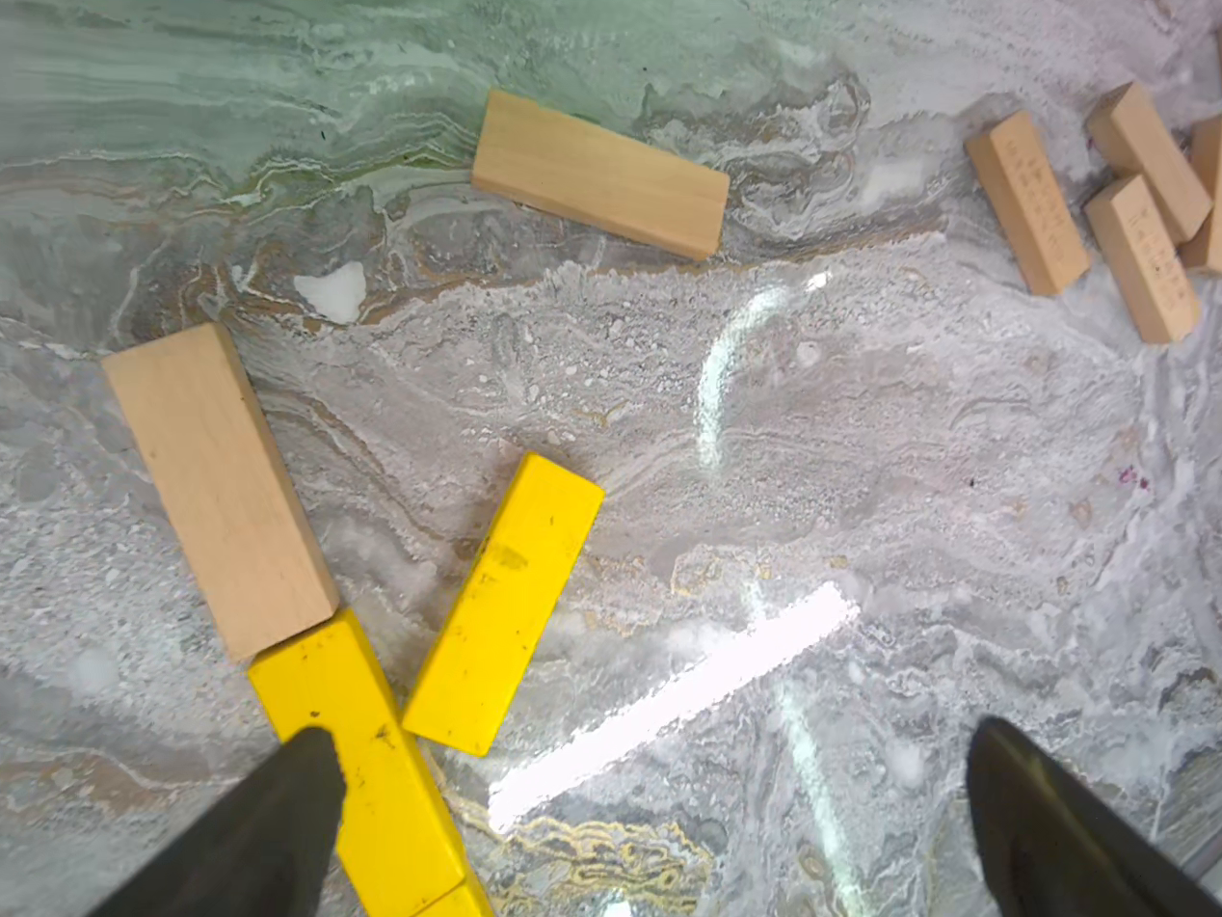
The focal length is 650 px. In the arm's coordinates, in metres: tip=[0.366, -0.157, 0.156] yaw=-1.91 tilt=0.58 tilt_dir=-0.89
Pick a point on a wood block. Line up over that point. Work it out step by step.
Wood block: at (556, 163)
Going straight down, the gripper lands at: (530, 554)
Error right in the picture ≈ 0.008 m
Error up in the picture ≈ 0.124 m
Picture right, in the arm's axes = (cos(yaw), sin(yaw)) = (cos(-1.91), sin(-1.91)) = (-0.333, -0.943)
Picture up, in the arm's axes = (-sin(yaw), cos(yaw)) = (0.943, -0.333)
Move = error right * picture right + error up * picture up = 0.008 * (-0.333, -0.943) + 0.124 * (0.943, -0.333) = (0.114, -0.049) m
Goal = tip + move = (0.366, -0.157) + (0.114, -0.049) = (0.480, -0.206) m
Length of the move = sqrt(0.114^2 + (-0.049)^2) = 0.124 m
Lined up before moving (within 0.02 m)? 0.124 >= 0.02, so no
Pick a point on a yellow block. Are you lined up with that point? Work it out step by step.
Yellow block: at (479, 661)
Going straight down, the gripper lands at: (530, 554)
Error right in the picture ≈ -0.017 m
Error up in the picture ≈ -0.031 m
Picture right, in the arm's axes = (cos(yaw), sin(yaw)) = (cos(-1.91), sin(-1.91)) = (-0.333, -0.943)
Picture up, in the arm's axes = (-sin(yaw), cos(yaw)) = (0.943, -0.333)
Move = error right * picture right + error up * picture up = -0.017 * (-0.333, -0.943) + (-0.031) * (0.943, -0.333) = (-0.024, 0.026) m
Goal = tip + move = (0.366, -0.157) + (-0.024, 0.026) = (0.342, -0.131) m
Length of the move = sqrt((-0.024)^2 + 0.026^2) = 0.035 m
Lined up (within 0.02 m)? 0.035 >= 0.02, so no
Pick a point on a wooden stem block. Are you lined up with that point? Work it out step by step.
Wooden stem block: at (1005, 155)
Going straight down, the gripper lands at: (530, 554)
Error right in the picture ≈ 0.205 m
Error up in the picture ≈ 0.147 m
Picture right, in the arm's axes = (cos(yaw), sin(yaw)) = (cos(-1.91), sin(-1.91)) = (-0.333, -0.943)
Picture up, in the arm's axes = (-sin(yaw), cos(yaw)) = (0.943, -0.333)
Move = error right * picture right + error up * picture up = 0.205 * (-0.333, -0.943) + 0.147 * (0.943, -0.333) = (0.070, -0.242) m
Goal = tip + move = (0.366, -0.157) + (0.070, -0.242) = (0.436, -0.399) m
Length of the move = sqrt(0.070^2 + (-0.242)^2) = 0.252 m
Lined up (within 0.02 m)? 0.252 >= 0.02, so no
